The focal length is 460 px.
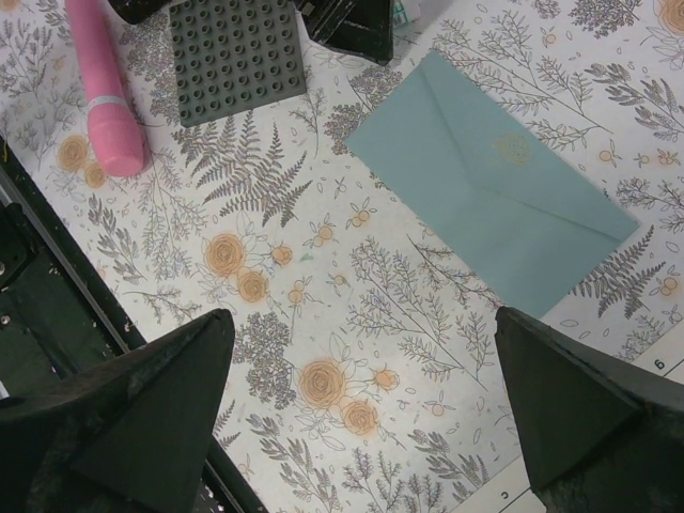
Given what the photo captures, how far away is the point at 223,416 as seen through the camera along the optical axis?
0.413m

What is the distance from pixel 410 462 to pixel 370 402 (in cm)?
5.6

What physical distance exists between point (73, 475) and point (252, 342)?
0.347 meters

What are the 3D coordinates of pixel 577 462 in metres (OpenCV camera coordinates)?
(0.047, 0.041, 0.089)

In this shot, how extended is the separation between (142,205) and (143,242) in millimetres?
36

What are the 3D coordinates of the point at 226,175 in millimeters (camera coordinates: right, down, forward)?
(-108, -76, 441)

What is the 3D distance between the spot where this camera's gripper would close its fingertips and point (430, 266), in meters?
0.236

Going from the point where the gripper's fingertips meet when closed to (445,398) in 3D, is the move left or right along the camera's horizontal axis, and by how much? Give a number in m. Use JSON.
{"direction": "right", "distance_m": 0.074}

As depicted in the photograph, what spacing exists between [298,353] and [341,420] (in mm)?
67

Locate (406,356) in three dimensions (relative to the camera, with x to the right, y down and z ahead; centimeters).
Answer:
(5.3, 8.1, 37.2)

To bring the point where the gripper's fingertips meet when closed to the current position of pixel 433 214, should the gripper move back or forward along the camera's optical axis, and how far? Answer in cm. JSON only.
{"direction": "forward", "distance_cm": 23.0}

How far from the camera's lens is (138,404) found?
0.090m

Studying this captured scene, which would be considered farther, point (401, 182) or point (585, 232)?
point (401, 182)

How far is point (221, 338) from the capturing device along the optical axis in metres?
0.139

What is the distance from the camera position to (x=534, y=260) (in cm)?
35.1

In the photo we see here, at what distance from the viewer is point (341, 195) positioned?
405 millimetres

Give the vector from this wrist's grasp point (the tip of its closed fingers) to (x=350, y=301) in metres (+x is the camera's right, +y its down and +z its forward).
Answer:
(0.000, 0.018, 0.242)

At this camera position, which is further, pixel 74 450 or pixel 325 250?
pixel 325 250

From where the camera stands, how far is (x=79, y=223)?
1.590ft

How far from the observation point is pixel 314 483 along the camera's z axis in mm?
382

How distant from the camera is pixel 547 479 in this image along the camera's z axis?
0.344ft

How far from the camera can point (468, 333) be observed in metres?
0.360

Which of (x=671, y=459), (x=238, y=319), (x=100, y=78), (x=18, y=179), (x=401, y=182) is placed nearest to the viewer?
(x=671, y=459)

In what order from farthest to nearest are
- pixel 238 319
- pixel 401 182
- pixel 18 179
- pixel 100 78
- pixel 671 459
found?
pixel 18 179, pixel 100 78, pixel 238 319, pixel 401 182, pixel 671 459

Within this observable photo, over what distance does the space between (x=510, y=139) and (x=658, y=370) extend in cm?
20.5

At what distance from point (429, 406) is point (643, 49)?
32.6 cm
